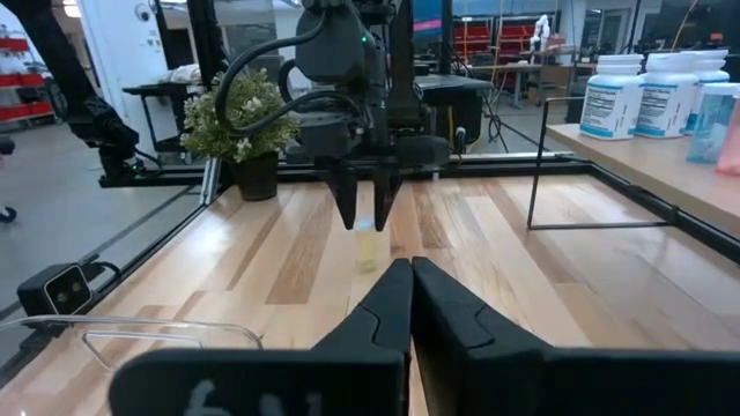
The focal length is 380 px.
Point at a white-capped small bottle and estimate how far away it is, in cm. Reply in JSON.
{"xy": [613, 102], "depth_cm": 38.0}
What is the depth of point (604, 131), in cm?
39.3
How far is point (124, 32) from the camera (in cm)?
266.9
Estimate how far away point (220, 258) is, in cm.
49.0
